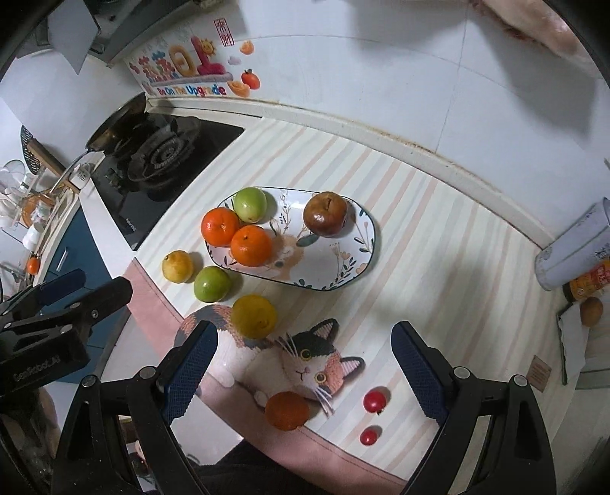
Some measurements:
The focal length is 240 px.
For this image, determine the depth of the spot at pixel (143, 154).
52.3 cm.
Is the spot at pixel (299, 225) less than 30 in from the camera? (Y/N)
Y.
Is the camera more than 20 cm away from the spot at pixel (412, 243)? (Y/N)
Y.
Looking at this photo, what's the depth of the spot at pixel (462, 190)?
36.2 cm.
